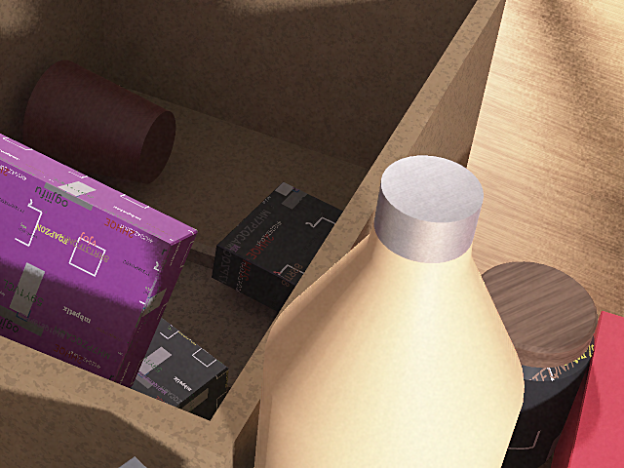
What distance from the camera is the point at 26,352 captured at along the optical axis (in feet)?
1.47

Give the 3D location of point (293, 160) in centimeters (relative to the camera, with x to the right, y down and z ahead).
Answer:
(-1.3, -5.4, 82.0)

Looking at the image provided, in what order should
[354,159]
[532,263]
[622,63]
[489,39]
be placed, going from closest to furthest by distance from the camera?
[532,263], [489,39], [354,159], [622,63]

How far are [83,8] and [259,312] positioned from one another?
10.49 inches

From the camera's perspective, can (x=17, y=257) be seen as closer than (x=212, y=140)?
Yes

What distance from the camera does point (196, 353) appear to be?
578 mm

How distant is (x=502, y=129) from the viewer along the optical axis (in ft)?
2.88

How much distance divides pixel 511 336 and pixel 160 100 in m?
0.40

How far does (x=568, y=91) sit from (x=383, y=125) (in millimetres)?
213

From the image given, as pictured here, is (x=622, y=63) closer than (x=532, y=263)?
No

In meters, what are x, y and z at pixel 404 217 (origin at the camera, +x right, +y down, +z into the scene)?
(0.026, -0.005, 0.317)

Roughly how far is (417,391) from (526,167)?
0.53m

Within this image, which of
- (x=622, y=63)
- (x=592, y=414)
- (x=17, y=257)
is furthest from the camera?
(x=622, y=63)

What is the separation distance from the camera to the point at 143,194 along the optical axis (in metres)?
0.78

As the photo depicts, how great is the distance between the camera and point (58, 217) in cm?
50.9

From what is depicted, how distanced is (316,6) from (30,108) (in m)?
0.20

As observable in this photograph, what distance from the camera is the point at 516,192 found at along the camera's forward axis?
821mm

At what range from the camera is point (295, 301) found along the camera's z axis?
38.0 cm

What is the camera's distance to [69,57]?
80.6cm

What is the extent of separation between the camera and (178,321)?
69.0 centimetres

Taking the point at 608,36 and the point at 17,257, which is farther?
the point at 608,36

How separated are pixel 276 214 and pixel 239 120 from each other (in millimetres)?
155

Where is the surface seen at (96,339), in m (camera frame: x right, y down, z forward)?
(-0.099, 0.048, 0.514)
